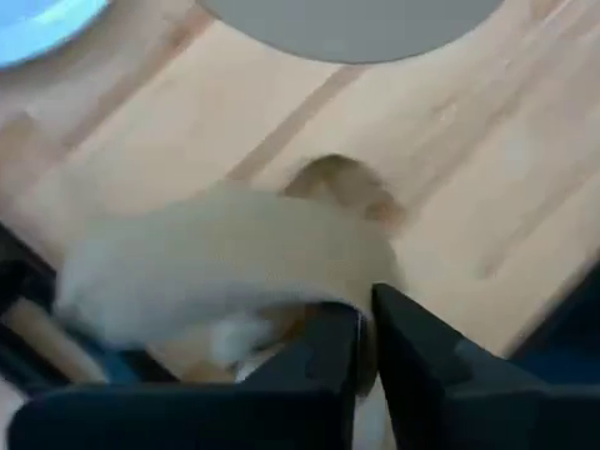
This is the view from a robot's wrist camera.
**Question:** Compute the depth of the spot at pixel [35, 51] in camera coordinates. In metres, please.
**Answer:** 0.303 m

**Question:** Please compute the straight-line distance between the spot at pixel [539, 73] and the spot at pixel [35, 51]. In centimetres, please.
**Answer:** 40.5 cm

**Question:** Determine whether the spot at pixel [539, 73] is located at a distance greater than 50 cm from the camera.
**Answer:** No

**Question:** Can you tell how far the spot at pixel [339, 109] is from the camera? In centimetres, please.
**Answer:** 33.6 cm

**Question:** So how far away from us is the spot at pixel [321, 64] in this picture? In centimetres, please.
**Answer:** 33.3 cm

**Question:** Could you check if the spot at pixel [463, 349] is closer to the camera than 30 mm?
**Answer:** No

